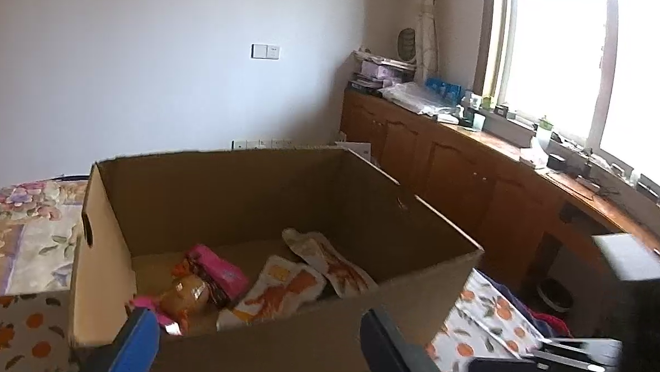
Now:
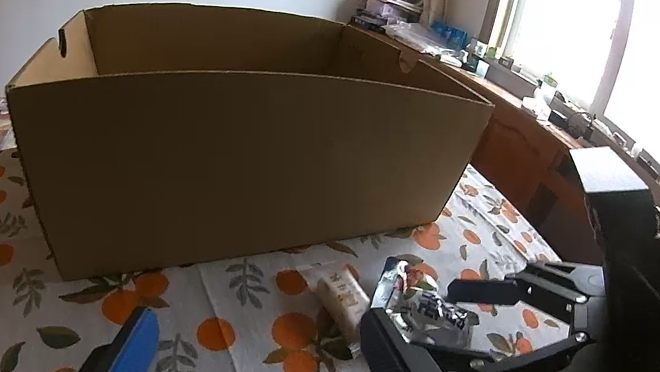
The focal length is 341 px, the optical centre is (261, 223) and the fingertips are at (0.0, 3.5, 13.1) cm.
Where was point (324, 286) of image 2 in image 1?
out of view
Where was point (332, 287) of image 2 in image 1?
out of view
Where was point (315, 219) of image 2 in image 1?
[323, 363]
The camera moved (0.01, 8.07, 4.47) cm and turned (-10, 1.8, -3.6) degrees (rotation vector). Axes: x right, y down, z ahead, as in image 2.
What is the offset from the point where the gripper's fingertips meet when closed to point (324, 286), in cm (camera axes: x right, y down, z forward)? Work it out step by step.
In image 1: out of view, so can't triangulate
Depth ≈ 19.7 cm
Right of the camera = (x − centre x) × depth / focal length = (324 − 261) × 19.7 / 341 = 3.6 cm
Down from the camera = (y − centre y) × depth / focal length = (286 − 223) × 19.7 / 341 = 3.6 cm
Offset = (right, down, depth) − fingertips = (3.6, 3.6, 19.7) − (0.0, 3.5, 13.1) = (3.6, 0.1, 6.6) cm
Between the fingers? no
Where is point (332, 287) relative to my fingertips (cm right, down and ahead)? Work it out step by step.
In image 1: out of view, so can't triangulate
Depth ≈ 19.5 cm
Right of the camera = (x − centre x) × depth / focal length = (332 − 261) × 19.5 / 341 = 4.1 cm
Down from the camera = (y − centre y) × depth / focal length = (287 − 223) × 19.5 / 341 = 3.7 cm
Offset = (right, down, depth) − fingertips = (4.1, 3.7, 19.5) − (0.0, 3.5, 13.1) = (4.1, 0.2, 6.4) cm
Between the fingers? no
